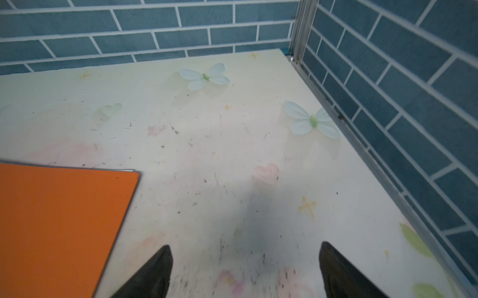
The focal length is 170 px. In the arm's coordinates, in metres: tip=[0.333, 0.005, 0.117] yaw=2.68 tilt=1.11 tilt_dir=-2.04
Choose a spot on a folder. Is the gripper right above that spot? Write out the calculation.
Folder: pixel (59, 224)
Where the gripper would land: (239, 268)
Gap right in the picture ≈ -0.209 m
Gap up in the picture ≈ 0.042 m
Picture right, in the arm's axes = (cos(yaw), sin(yaw)) = (cos(2.68), sin(2.68)) = (-0.895, 0.445)
Picture up, in the arm's axes = (-sin(yaw), cos(yaw)) = (-0.445, -0.895)
Move = gap right × picture right + gap up × picture up = -0.209 × (-0.895, 0.445) + 0.042 × (-0.445, -0.895) = (0.168, -0.131) m
Target = tip + move = (0.333, 0.005) + (0.168, -0.131) = (0.501, -0.126) m
Length of the move = √(0.168² + (-0.131)²) = 0.213 m
Lined up (within 0.02 m)? 0.213 ≥ 0.02, so no
